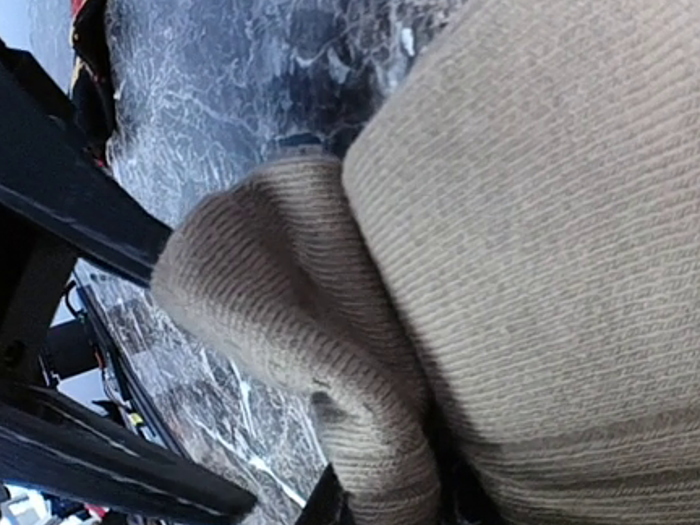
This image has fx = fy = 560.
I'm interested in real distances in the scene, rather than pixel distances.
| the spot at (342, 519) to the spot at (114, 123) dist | 9.1 inches |
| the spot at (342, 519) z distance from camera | 3.1 inches |
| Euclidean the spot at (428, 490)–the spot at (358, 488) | 0.4 inches |
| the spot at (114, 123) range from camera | 9.8 inches |
